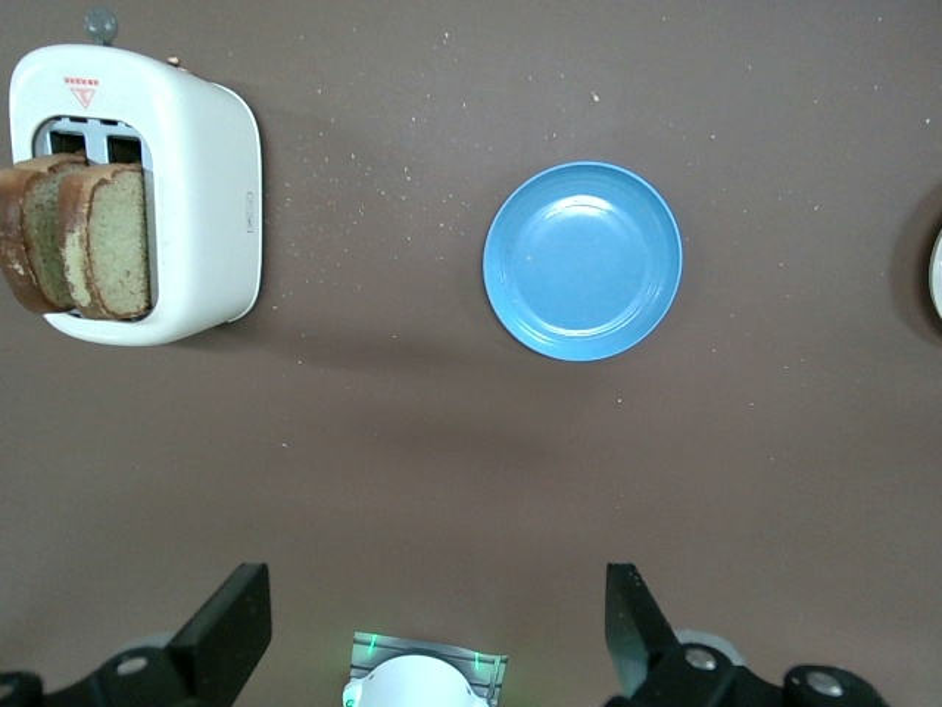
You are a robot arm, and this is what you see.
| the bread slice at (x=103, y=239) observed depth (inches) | 15 |
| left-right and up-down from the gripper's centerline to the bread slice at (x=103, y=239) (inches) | left: 10, up: 5 |
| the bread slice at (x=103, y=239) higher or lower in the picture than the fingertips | higher |
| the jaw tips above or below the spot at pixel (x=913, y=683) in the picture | above |
